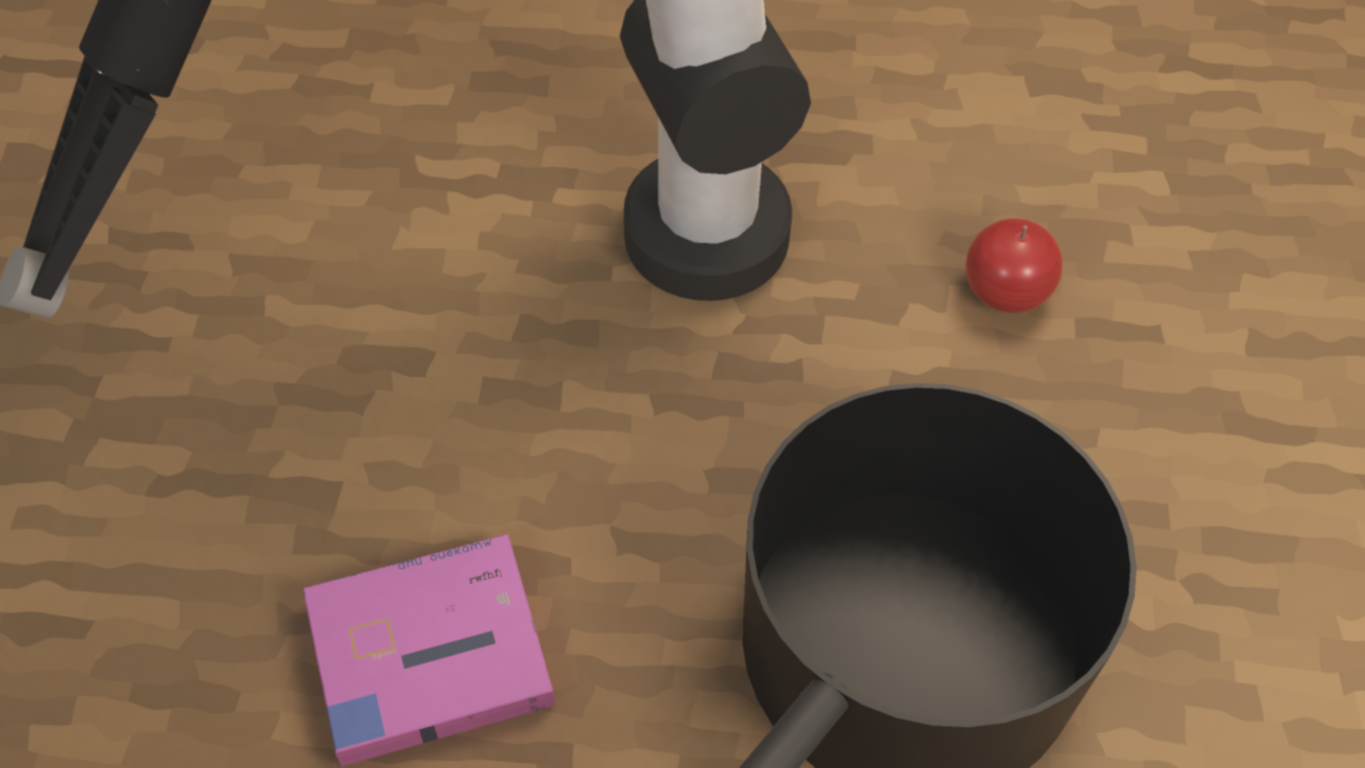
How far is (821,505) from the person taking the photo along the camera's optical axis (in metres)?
0.938

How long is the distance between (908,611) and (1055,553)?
0.091 m

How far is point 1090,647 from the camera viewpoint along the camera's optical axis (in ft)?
2.826

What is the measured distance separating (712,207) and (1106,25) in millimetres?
397

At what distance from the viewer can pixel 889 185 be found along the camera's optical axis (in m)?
1.099

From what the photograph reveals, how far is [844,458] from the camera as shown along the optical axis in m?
0.906

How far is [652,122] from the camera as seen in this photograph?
44.49 inches

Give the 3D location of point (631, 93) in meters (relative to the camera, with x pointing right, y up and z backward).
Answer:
(-0.037, 0.212, -1.146)

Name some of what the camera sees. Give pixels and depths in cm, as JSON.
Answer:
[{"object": "cylinder", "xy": [23, 283], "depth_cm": 84.5}]

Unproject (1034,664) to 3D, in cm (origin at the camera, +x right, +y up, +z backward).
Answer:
(20.0, -15.9, -89.2)

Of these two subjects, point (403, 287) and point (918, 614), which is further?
point (403, 287)

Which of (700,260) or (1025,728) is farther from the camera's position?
(700,260)

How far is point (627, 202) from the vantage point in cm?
104.3

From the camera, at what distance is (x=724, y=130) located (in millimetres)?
914

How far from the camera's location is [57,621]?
90.2 cm

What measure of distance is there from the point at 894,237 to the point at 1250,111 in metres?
0.295

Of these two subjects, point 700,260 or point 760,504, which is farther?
point 700,260

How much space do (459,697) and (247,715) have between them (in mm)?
122
